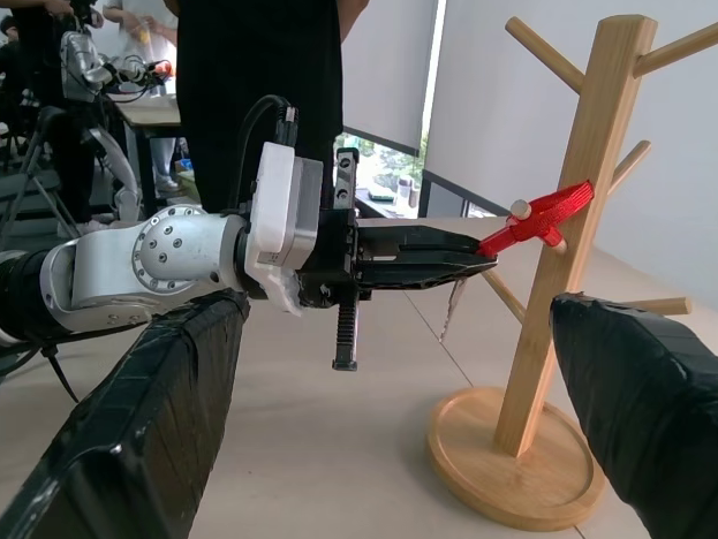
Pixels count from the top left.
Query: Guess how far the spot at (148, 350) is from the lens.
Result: ~69 mm.
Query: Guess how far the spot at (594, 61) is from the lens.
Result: ~226 mm.
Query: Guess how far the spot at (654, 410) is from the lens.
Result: ~68 mm.
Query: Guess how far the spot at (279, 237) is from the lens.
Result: ~209 mm.
